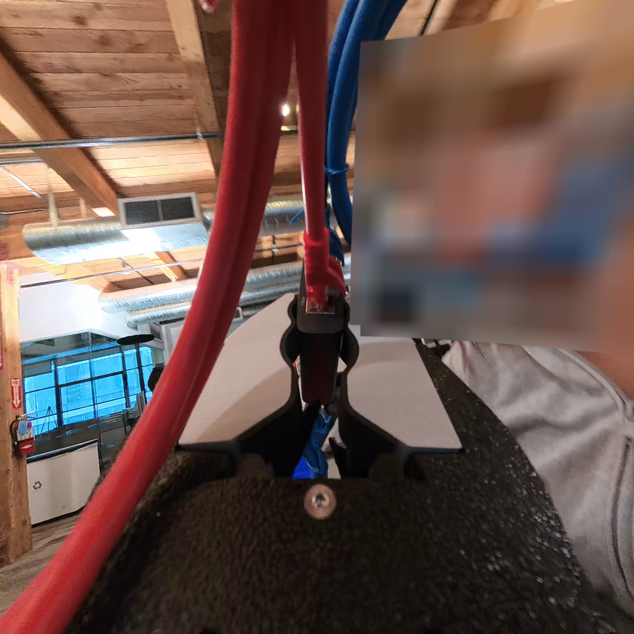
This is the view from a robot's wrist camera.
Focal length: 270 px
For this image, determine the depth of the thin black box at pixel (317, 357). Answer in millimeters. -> It's about 109 millimeters away.
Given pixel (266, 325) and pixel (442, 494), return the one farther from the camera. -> Pixel (266, 325), it's more distant.
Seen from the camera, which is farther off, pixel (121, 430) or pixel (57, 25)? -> Pixel (121, 430), I'd say.
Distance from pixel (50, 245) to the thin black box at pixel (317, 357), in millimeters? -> The distance is about 3394 millimeters.
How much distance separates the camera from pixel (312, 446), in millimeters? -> That's 166 millimeters.
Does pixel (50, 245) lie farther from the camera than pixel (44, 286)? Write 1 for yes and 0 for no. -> 0
